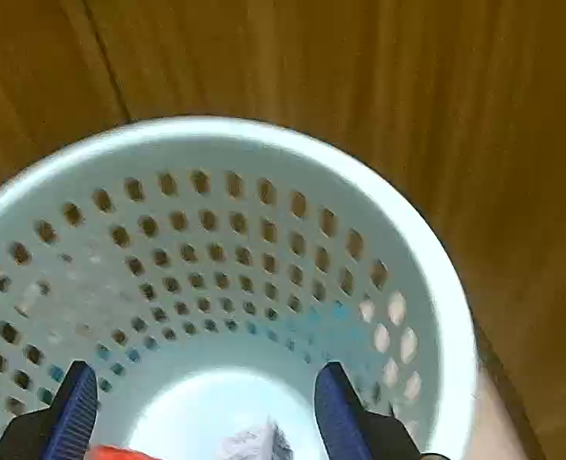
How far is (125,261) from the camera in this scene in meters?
0.31

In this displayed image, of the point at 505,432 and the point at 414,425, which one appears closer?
the point at 414,425

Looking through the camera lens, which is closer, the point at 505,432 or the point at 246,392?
the point at 246,392

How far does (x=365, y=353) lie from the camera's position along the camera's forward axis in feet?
0.86

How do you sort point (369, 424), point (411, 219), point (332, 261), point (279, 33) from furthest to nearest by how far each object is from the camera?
point (279, 33)
point (332, 261)
point (411, 219)
point (369, 424)

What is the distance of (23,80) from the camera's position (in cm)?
38.1

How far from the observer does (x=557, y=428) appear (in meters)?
0.58

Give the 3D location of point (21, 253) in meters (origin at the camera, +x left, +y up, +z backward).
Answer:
(0.157, -0.013, -0.255)

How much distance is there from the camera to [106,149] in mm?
255

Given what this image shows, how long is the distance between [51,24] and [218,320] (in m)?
0.30

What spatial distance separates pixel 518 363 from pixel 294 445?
18.86 inches

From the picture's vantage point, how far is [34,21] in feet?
1.13

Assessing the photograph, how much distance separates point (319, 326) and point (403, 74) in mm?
356

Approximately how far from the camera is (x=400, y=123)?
594 mm

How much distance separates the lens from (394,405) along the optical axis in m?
0.21

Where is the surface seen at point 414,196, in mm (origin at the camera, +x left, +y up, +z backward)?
(-208, 53, -723)

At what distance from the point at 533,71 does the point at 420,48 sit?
140 mm

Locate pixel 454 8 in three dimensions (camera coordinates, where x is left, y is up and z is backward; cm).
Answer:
(-20.8, 25.7, -48.4)

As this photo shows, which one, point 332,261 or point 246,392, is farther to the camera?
point 246,392

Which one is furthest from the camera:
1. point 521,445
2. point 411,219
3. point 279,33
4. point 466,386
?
point 521,445

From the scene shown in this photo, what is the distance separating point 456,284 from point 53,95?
15.64 inches

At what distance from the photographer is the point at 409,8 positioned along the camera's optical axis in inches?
18.47

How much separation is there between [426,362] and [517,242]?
52.6cm
